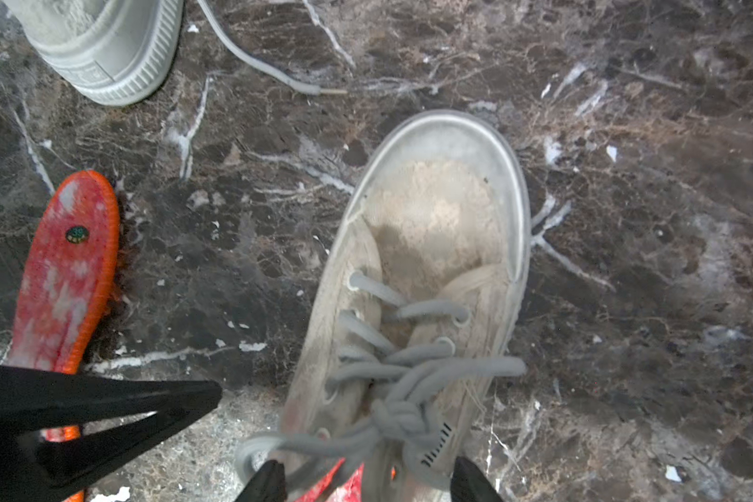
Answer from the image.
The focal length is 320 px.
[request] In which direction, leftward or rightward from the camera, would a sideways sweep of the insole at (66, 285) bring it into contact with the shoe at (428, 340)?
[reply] rightward
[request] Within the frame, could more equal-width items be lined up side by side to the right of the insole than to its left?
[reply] yes
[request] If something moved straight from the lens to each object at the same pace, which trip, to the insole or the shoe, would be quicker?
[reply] the shoe
